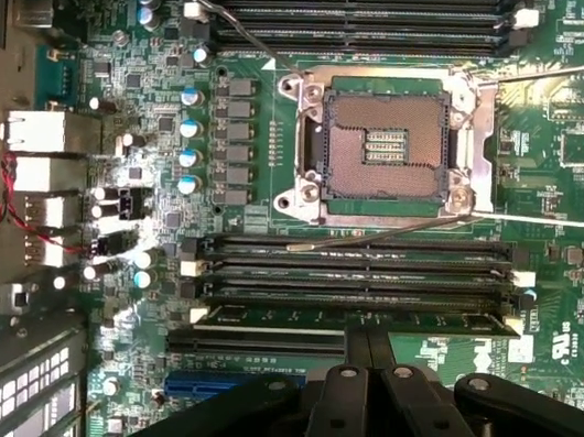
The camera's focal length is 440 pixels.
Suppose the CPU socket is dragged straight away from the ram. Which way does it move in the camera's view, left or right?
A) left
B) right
B)
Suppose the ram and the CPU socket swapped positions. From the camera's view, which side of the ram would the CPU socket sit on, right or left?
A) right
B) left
B)
